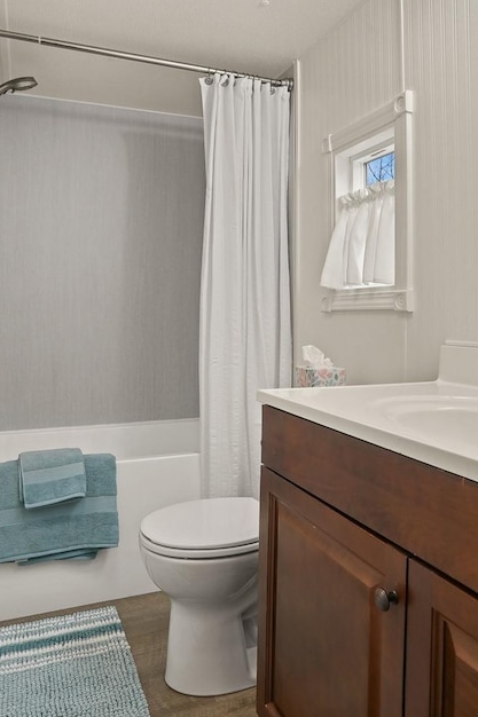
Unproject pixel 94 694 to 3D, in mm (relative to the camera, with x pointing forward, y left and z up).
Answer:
(1904, 415, -960)

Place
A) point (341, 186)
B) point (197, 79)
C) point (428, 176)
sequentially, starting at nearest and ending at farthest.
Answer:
point (428, 176), point (341, 186), point (197, 79)

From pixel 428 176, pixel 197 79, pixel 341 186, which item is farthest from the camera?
pixel 197 79

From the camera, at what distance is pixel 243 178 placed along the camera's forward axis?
2631mm

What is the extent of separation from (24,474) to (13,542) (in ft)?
0.79

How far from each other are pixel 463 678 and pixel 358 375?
4.53 ft

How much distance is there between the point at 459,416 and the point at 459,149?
76cm

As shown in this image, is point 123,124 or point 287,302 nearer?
point 287,302

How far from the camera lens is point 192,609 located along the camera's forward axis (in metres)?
1.91

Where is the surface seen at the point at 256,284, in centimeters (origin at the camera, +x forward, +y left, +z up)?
(267, -8, 33)

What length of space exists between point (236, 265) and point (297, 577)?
158 centimetres

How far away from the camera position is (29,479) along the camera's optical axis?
7.87 feet

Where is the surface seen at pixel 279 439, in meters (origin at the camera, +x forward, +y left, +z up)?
(1.39, -0.09, -0.17)

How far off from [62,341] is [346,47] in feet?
6.70

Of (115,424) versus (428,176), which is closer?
(428,176)

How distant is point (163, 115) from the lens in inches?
134

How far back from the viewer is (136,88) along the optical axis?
117 inches

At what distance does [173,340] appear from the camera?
11.5ft

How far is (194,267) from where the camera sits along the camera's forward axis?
350 centimetres

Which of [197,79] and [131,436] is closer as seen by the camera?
[197,79]

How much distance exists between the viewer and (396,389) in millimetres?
1551

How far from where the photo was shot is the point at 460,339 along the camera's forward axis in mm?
1648

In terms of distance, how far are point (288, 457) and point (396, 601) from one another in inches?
16.8
